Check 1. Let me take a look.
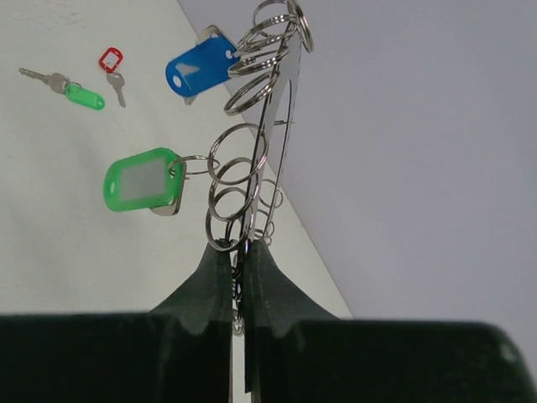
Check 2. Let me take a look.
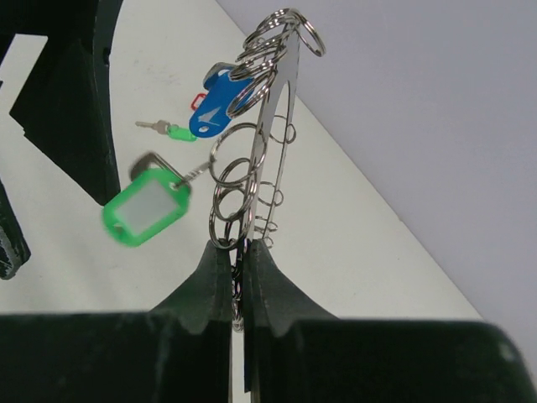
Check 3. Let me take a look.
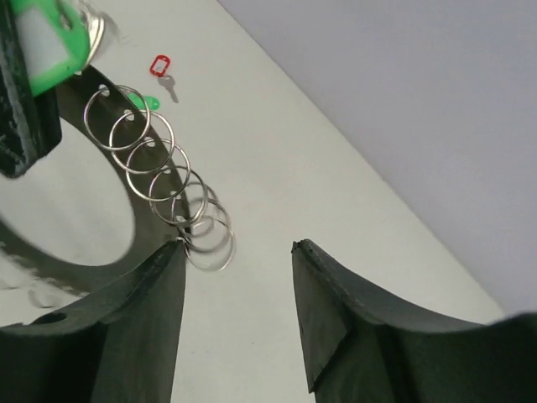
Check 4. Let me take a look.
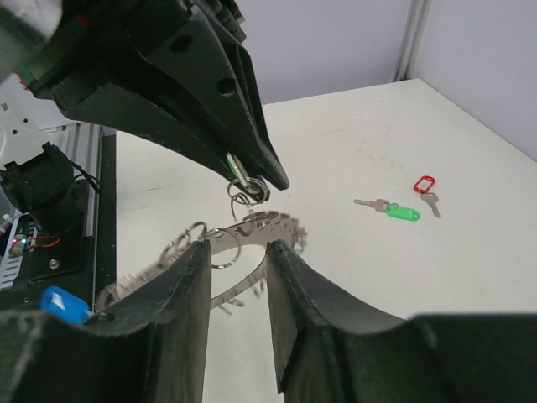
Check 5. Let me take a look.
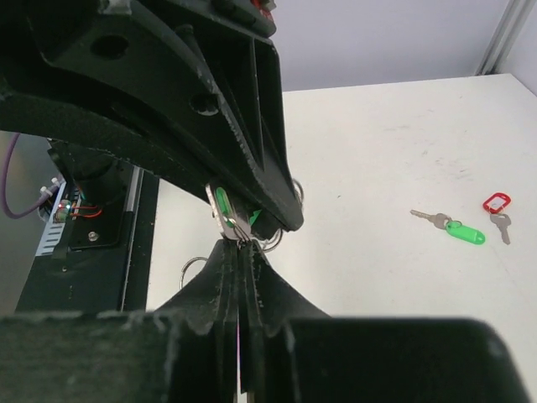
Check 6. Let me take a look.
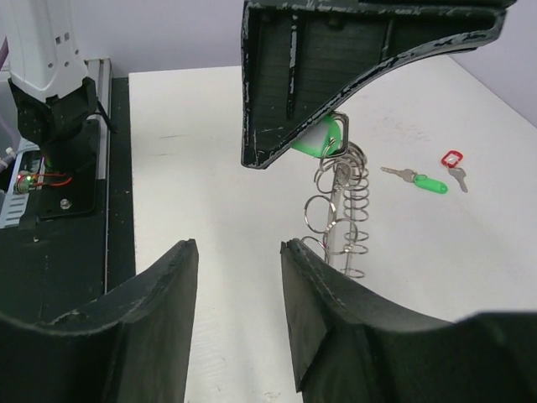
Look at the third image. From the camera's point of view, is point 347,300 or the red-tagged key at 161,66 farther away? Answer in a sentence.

That would be the red-tagged key at 161,66.

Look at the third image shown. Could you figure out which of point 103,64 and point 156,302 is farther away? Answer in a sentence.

I think point 103,64.

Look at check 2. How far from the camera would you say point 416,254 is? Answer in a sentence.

Point 416,254 sits about 66.2 cm away.

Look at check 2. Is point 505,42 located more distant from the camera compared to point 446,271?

No.

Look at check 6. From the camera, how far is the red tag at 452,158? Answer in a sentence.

The camera is 59.1 cm from the red tag at 452,158.

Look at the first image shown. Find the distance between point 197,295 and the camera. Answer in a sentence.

The depth is 8.7 cm.

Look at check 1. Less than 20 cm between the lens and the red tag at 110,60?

No.

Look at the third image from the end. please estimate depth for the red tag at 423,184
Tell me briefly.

60.4 cm or so.

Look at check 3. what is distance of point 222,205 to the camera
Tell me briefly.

Estimated at 48.7 cm.

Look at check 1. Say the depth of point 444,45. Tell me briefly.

Close to 46.5 cm.

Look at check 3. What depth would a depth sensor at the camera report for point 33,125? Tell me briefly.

Estimated at 10.2 cm.

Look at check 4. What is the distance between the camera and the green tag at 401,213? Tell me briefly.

About 55.4 cm.

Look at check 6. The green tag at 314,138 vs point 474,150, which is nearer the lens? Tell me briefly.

The green tag at 314,138, it seems.

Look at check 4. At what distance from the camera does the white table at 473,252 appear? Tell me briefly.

Estimated at 50.5 cm.

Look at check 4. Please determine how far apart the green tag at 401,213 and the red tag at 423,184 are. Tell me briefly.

Roughly 8.5 cm.

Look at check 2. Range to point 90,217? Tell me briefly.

About 44.4 cm.

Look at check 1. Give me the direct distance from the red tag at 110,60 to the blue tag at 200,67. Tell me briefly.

~36.8 cm

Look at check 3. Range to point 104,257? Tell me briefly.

Approximately 38.9 cm.

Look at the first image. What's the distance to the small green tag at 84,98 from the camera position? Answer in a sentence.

The camera is 42.2 cm from the small green tag at 84,98.

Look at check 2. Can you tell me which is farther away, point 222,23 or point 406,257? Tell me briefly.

Looks like point 222,23.

